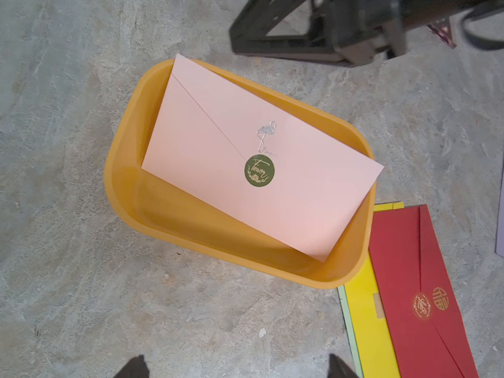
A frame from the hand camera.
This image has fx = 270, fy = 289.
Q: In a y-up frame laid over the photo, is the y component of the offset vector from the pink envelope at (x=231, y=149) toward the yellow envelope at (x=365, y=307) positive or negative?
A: negative
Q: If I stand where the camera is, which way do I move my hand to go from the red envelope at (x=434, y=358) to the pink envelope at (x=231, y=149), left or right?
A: left
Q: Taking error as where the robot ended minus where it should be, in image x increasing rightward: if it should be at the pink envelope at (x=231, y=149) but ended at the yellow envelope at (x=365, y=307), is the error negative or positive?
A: positive
